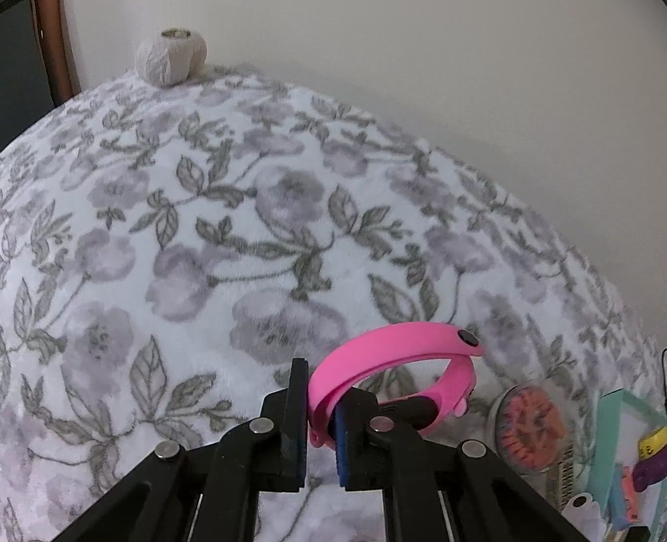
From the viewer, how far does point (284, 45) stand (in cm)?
36.8

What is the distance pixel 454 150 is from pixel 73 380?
464mm

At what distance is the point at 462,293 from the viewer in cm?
22.5

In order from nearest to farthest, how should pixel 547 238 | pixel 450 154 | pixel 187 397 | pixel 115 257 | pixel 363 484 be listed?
pixel 363 484
pixel 187 397
pixel 115 257
pixel 547 238
pixel 450 154

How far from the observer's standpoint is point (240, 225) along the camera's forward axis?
22.3 cm

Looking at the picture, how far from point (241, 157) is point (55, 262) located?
19.8 cm

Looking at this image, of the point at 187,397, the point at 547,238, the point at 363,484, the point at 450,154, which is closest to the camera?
the point at 363,484

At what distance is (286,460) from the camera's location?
2.57 inches

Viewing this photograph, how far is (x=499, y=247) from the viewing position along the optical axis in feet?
0.867

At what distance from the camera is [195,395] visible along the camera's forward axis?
0.495 ft

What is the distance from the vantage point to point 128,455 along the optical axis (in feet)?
0.395

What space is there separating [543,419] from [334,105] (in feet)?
1.315

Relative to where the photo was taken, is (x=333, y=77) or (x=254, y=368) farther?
(x=333, y=77)

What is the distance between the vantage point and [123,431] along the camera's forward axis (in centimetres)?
12.7

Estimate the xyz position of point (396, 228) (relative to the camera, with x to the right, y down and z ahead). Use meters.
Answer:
(0.053, -0.035, 0.249)

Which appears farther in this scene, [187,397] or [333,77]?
[333,77]

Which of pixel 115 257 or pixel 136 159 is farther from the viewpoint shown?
pixel 136 159

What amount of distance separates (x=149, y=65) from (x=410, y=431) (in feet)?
1.620

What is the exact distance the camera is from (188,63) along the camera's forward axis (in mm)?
328

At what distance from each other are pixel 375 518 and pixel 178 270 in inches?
8.07

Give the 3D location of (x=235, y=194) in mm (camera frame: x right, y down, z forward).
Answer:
(-81, -65, 239)

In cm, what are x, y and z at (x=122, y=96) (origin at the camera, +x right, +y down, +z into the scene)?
(-31.7, -27.8, 32.4)

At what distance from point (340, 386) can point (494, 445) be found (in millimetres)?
147
